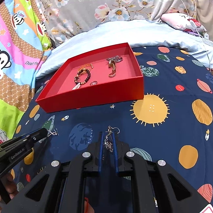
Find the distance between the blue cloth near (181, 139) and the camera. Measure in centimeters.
It's about 11 cm away.
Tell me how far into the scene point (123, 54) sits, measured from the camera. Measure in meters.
About 0.33 m.
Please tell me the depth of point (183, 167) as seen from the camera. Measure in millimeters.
88 mm from the camera.
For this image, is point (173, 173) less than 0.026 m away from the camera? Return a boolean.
false
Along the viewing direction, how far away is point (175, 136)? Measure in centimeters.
The depth is 12 cm.
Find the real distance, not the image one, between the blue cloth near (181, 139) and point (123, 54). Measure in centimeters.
It's about 33 cm.
